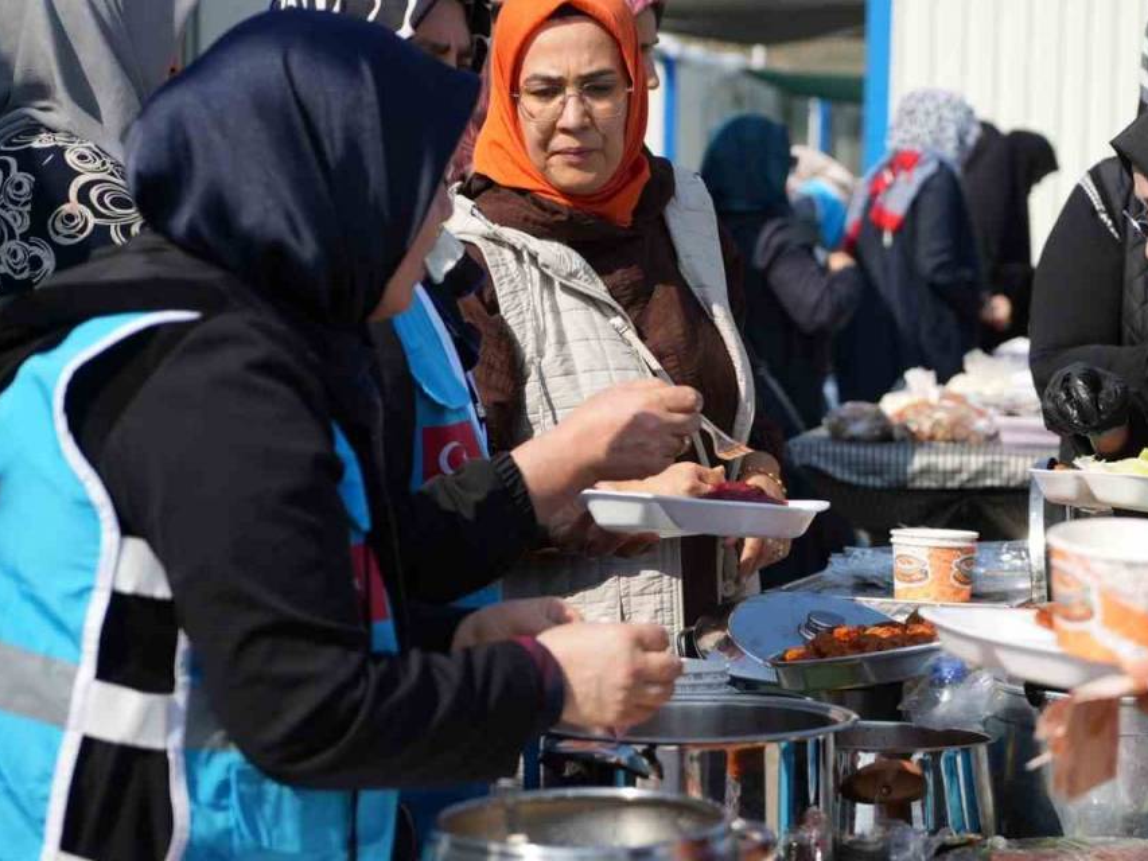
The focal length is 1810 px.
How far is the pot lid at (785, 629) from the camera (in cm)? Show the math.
Endpoints: (727, 623), (893, 620)
Real span: about 23.2 cm
Span in pixels = sqrt((893 - 727)^2 + (623 - 620)^2) = 166 px
Depth = focal length * real span / span in pixels = 1810 * 23.2 / 166 = 253.0 cm
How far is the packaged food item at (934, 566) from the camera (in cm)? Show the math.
Endpoints: (891, 566), (974, 566)
Real span: about 13.6 cm
Span in pixels = 974 - 891 = 83 px
Depth = focal length * real span / span in pixels = 1810 * 13.6 / 83 = 296.6 cm
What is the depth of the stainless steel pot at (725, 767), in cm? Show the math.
Endpoints: (547, 745), (836, 798)
Real span: about 28.5 cm
Span in pixels = sqrt((836 - 547)^2 + (798 - 745)^2) = 294 px
Depth = focal length * real span / span in pixels = 1810 * 28.5 / 294 = 175.5 cm
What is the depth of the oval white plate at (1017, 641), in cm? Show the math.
Endpoints: (920, 614), (1117, 670)
Real span: about 17.4 cm
Span in pixels = sqrt((1117 - 920)^2 + (670 - 614)^2) = 205 px
Depth = focal length * real span / span in pixels = 1810 * 17.4 / 205 = 153.6 cm
